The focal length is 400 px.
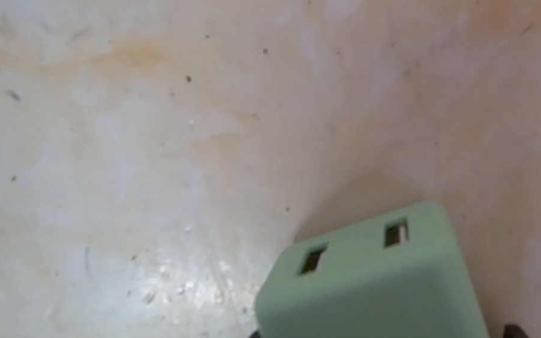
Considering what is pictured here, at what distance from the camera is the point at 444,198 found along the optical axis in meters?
0.086

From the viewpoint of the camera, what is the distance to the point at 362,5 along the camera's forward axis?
3.17 inches

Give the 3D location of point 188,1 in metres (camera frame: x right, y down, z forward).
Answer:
(-0.017, -0.034, 0.091)

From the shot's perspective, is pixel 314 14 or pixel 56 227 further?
pixel 56 227

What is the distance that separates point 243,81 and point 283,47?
1.2cm

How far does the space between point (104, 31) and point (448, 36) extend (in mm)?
75

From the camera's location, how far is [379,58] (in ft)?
0.270

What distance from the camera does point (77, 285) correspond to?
0.391ft

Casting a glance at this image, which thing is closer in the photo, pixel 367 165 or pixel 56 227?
pixel 367 165

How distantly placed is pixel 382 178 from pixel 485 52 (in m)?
0.035

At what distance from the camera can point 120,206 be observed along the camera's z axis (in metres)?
0.110

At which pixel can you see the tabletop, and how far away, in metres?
(359, 27), 0.082 metres

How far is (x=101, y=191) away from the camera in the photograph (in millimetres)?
110

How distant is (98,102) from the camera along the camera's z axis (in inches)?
4.09

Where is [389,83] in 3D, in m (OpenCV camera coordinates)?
(0.026, -0.017, 0.083)

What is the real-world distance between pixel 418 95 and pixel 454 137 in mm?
12

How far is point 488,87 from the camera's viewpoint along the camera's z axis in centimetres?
7.7
